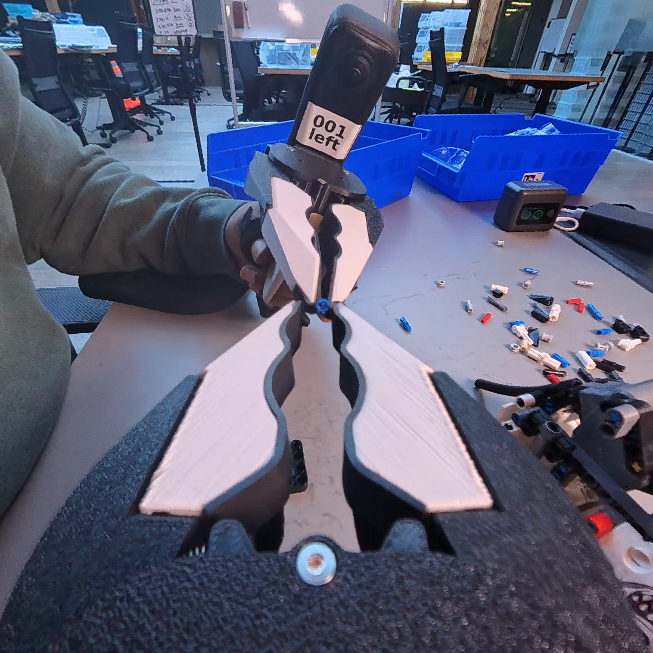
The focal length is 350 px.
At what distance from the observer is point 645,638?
146 mm

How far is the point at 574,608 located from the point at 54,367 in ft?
1.063

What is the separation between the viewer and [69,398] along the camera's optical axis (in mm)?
249

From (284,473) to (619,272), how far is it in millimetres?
515

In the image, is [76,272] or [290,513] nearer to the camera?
[290,513]

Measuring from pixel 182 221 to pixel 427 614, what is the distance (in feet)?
1.151

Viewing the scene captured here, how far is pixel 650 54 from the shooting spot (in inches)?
161.76

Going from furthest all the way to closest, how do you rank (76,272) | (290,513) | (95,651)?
(76,272) > (290,513) > (95,651)

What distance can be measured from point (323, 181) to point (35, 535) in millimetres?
261

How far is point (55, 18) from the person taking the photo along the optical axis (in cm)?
400.9

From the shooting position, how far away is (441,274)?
415mm

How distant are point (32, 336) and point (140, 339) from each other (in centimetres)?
7.3

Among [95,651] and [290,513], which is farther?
[290,513]

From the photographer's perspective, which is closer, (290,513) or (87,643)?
(87,643)

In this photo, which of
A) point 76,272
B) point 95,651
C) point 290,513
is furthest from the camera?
point 76,272

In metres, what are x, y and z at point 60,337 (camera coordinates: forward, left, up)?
(0.284, 0.222, -0.010)

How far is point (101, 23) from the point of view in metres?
4.446

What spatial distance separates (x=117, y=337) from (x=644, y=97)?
20.005 feet

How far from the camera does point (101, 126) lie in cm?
399.6

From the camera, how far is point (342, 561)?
51mm

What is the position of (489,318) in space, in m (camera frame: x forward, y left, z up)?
(0.347, -0.161, 0.007)

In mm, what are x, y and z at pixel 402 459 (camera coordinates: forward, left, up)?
(71, -16, -28)

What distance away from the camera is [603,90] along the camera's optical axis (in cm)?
472.2
